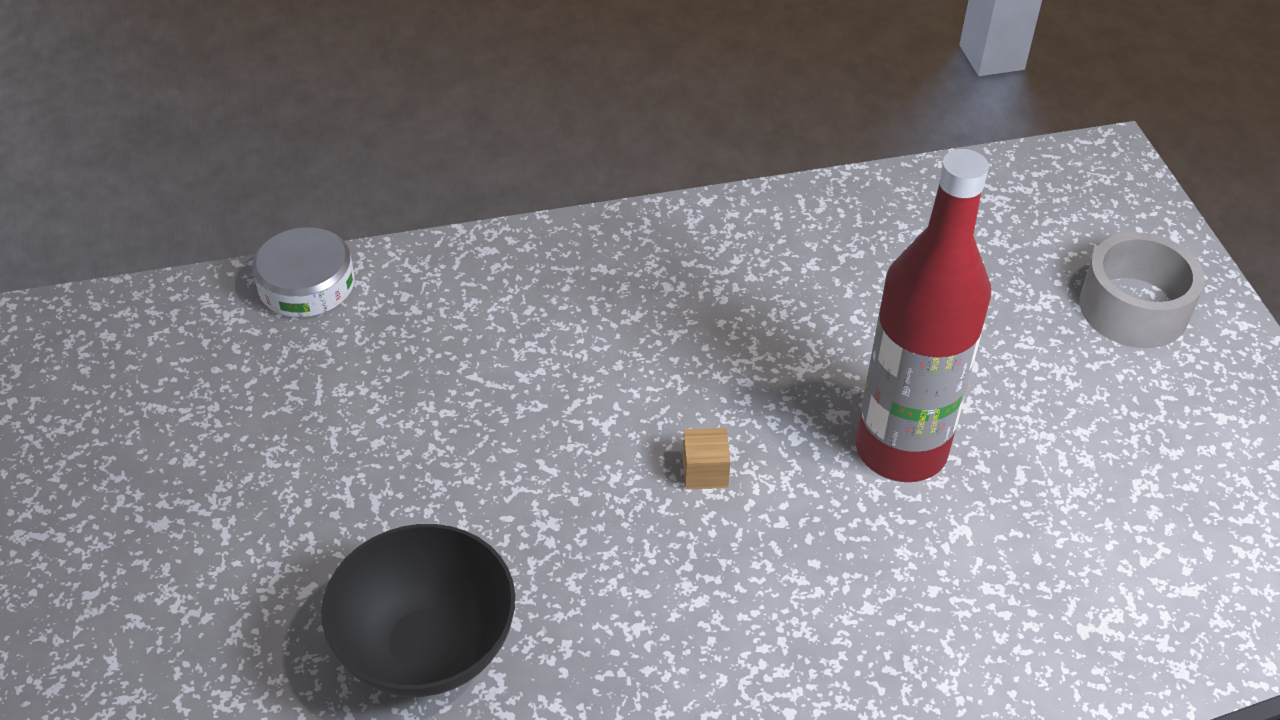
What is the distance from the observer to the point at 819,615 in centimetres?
110.9

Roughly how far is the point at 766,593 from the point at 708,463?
0.364 feet

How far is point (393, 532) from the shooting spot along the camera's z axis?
1091 millimetres

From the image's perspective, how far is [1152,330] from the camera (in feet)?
4.176

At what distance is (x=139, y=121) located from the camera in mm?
2668

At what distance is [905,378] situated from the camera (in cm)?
110.4

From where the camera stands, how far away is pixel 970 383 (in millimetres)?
1262

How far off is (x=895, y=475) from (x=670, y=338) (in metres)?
0.234

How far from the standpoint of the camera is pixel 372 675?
1053 mm

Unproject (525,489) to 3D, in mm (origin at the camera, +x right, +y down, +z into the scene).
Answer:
(-91, 103, 1184)

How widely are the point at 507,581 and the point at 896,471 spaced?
0.327m

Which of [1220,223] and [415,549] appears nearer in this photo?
[415,549]

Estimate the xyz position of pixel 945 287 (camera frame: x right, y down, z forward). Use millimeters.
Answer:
(213, -51, 1041)

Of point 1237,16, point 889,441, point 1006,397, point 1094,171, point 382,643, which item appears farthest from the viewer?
point 1237,16

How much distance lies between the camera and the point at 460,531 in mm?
1092

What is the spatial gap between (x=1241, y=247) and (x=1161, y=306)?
4.427ft

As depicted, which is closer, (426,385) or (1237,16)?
(426,385)
